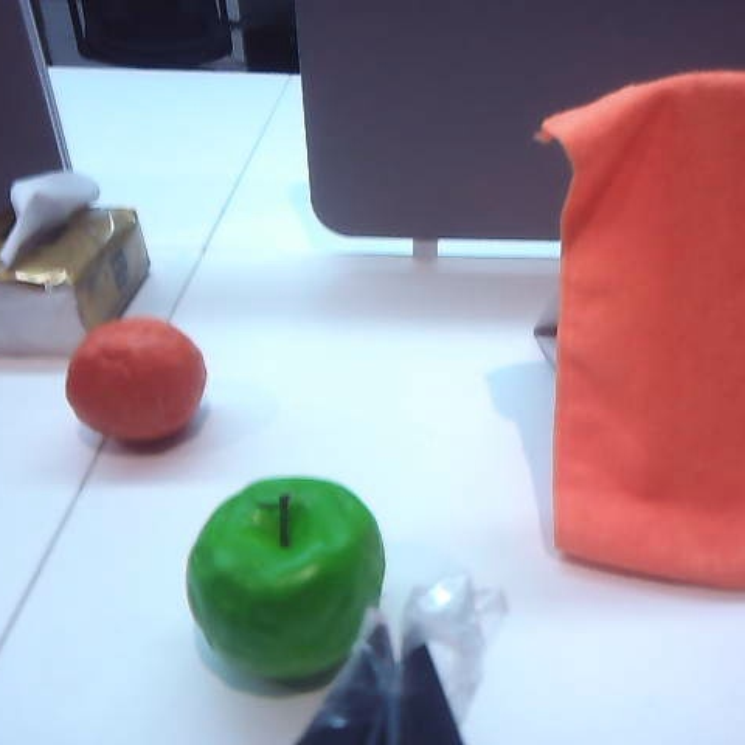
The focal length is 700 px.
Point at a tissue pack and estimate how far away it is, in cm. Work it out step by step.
Position in the image: (31, 306)
Edge pixels: (49, 233), (54, 353)
Size in pixels = sqrt((54 - 49)^2 + (353 - 233)^2) = 120 px
Real size ≈ 8.8 cm
Distance from the camera = focal length * real size / size in pixels = 700 * 8.8 / 120 = 51.3 cm
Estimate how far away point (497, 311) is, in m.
0.581
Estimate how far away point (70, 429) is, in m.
0.429
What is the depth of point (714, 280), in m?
0.335
